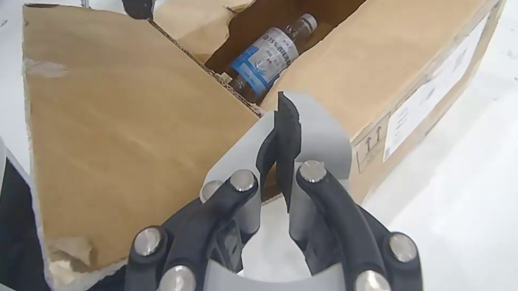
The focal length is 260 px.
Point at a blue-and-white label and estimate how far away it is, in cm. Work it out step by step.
Position in the image: (262, 62)
Edges: (245, 80), (291, 39)
Size in pixels = √((291 − 245)² + (80 − 39)²) = 62 px
True size ≈ 8.6 cm
Distance = focal length × true size / size in pixels = 260 × 8.6 / 62 = 36.1 cm
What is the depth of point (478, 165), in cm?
26.5
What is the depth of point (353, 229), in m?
0.069
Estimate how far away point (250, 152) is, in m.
0.103
